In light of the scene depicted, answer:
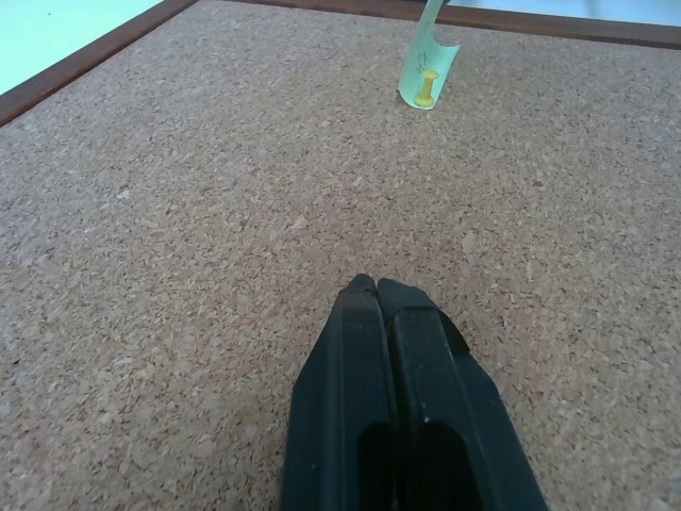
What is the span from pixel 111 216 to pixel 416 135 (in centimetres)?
10.8

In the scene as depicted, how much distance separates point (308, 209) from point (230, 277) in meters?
0.033

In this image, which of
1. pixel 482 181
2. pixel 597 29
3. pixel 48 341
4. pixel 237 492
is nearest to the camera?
pixel 237 492

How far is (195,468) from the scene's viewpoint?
0.278 ft

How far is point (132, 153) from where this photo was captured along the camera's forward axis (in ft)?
0.506

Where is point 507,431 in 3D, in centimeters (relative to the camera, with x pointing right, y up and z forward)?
(2.4, -2.5, 6.1)

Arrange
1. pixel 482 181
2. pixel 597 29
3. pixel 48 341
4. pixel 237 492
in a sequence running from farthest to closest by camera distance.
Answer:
pixel 597 29
pixel 482 181
pixel 48 341
pixel 237 492

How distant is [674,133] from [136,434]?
0.191m

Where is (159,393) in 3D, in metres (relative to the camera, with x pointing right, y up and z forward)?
(-0.042, -0.031, 0.095)

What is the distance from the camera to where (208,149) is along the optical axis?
153 mm

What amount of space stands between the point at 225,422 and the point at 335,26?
0.204m

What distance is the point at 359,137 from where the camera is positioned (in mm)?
153

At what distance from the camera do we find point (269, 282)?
11.3 centimetres

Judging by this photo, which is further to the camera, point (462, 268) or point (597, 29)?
point (597, 29)

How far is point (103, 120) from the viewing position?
170mm

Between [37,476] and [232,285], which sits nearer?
[37,476]

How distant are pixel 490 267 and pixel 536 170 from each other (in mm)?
47

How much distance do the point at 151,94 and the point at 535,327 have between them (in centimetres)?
17.8

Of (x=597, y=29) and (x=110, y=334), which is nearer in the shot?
(x=110, y=334)

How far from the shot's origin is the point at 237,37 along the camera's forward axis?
0.702 ft

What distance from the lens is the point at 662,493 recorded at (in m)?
0.078

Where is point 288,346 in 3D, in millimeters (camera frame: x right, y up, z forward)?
(-12, -21, 101)

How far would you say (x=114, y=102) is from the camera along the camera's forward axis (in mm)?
179
